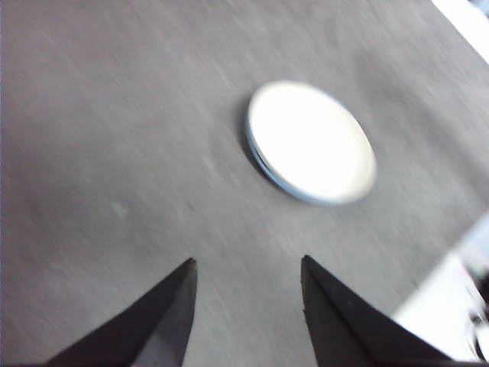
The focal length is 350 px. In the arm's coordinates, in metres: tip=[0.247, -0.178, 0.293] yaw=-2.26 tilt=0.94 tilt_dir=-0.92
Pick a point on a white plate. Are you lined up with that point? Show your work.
White plate: pixel (312, 141)
Spot straight below the gripper: (169, 352)
Gap right in the image ~ 0.178 m
Gap up in the image ~ 0.295 m
Image right, in the arm's axes = (cos(yaw), sin(yaw)) = (cos(-2.26), sin(-2.26)) = (-0.636, -0.772)
Image up, in the arm's axes = (-sin(yaw), cos(yaw)) = (0.772, -0.636)
Move = gap right * image right + gap up * image up = 0.178 * (-0.636, -0.772) + 0.295 * (0.772, -0.636) = (0.115, -0.325) m
Target = tip + move = (0.247, -0.178) + (0.115, -0.325) = (0.362, -0.503) m
Distance to move = sqrt(0.115**2 + (-0.325)**2) = 0.345 m
Lined up (within 0.02 m)? 0.345 >= 0.02, so no
